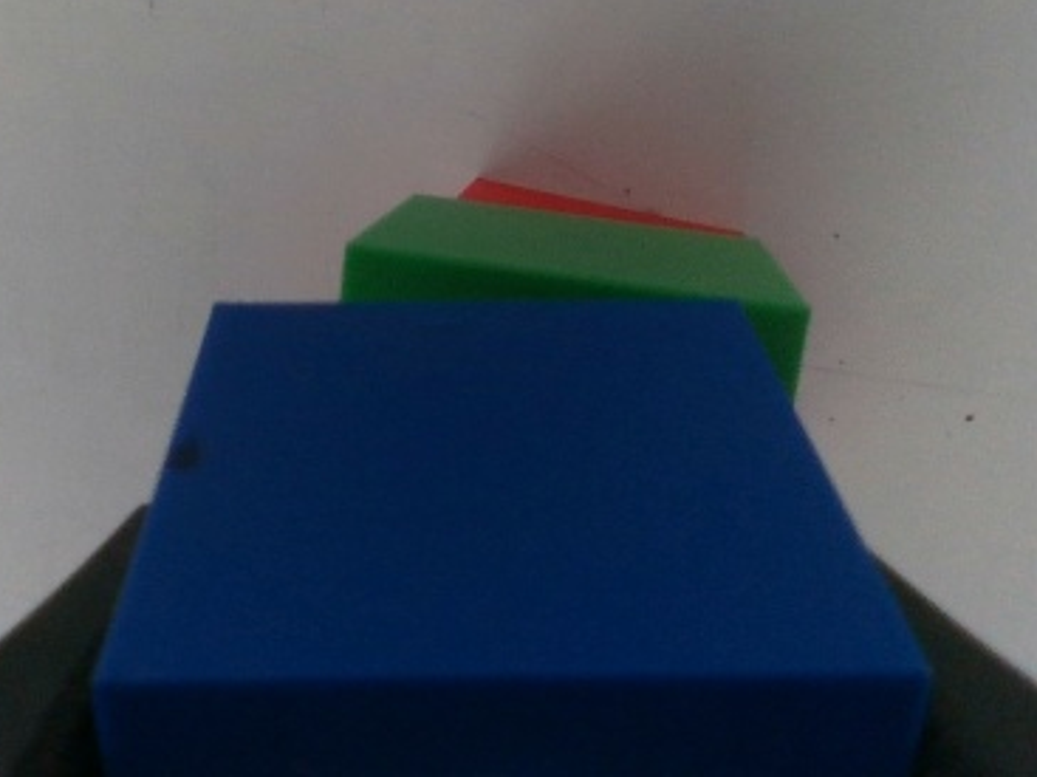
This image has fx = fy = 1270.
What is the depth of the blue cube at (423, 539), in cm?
8.9
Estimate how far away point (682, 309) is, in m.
0.121
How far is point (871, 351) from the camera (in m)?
0.223
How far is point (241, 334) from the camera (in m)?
0.115
